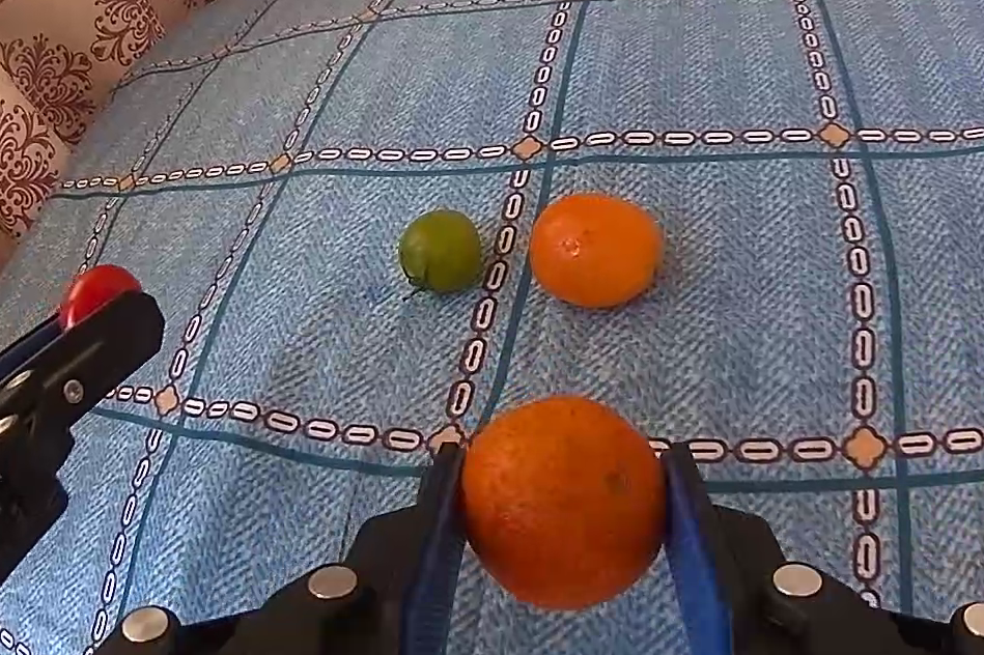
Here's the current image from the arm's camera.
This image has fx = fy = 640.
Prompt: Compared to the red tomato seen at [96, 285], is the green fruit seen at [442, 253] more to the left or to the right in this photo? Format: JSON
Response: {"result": "right"}

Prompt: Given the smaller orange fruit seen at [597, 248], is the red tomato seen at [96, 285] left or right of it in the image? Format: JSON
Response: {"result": "left"}

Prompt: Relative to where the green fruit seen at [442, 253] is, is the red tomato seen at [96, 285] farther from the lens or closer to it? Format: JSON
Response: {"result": "closer"}

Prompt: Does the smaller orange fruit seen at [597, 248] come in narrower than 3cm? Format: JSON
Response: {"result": false}

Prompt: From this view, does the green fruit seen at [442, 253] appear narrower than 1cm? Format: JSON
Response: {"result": false}

